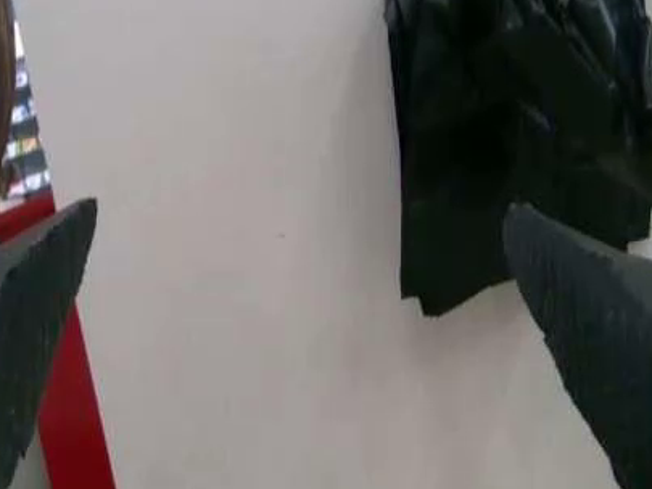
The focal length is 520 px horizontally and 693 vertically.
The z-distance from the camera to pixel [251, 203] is 64.0 cm.
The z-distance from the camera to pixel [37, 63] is 58.3 cm.
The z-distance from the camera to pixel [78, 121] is 60.4 cm.
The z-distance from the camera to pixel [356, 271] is 66.6 cm.
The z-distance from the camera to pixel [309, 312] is 66.8 cm.
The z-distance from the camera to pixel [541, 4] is 59.4 cm.
